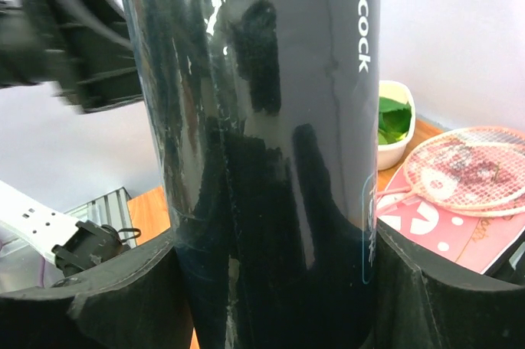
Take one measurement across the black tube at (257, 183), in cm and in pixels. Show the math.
Actual size ≈ 5.8 cm
Edges: (164, 183), (375, 183)
Apparent size = 375 - 164 = 211 px
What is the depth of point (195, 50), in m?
0.068
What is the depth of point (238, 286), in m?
0.086
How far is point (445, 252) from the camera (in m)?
0.495
